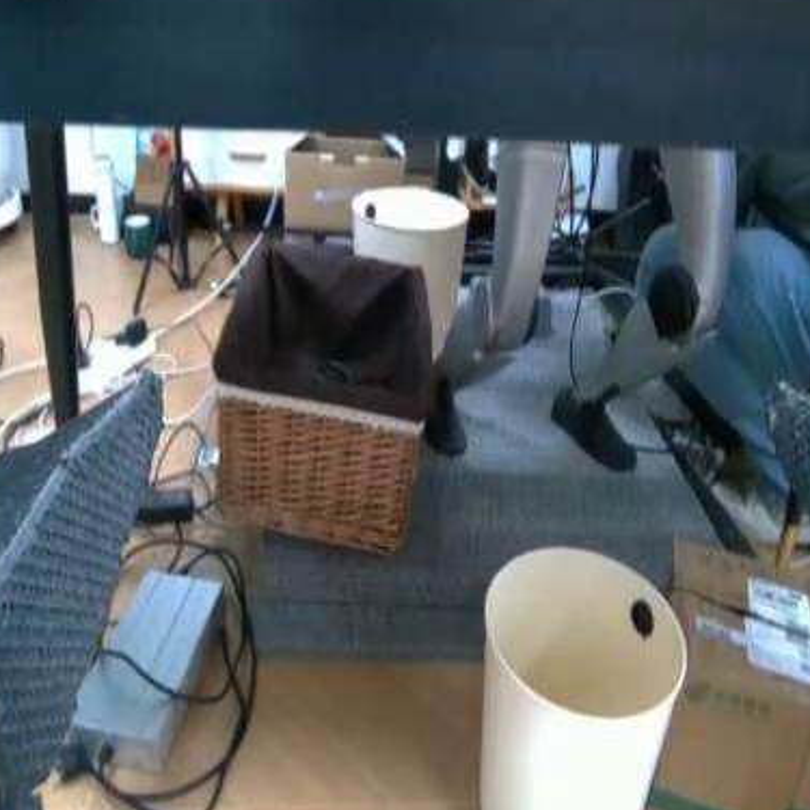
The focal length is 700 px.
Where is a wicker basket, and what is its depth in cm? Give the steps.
Pixel: (325, 446)
Edges: (222, 455), (411, 490)
Span in pixels = √((411 - 222)² + (490 - 455)²) = 192 px
Physical span ≈ 29.0 cm
Distance from the camera = focal length × physical span / span in pixels = 700 × 29.0 / 192 = 105.7 cm
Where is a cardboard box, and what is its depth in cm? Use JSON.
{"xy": [774, 696], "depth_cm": 81.7}
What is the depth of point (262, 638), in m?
1.097
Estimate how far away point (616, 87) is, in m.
0.227
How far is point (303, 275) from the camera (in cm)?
136.6
